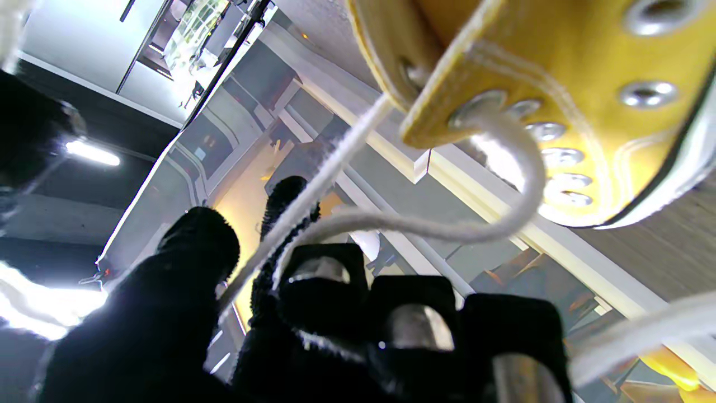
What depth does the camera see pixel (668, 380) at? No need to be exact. approximately 29 centimetres
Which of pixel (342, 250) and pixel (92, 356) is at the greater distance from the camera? pixel (342, 250)
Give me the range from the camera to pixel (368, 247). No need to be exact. approximately 51 centimetres
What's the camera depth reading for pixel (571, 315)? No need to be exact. approximately 34 centimetres
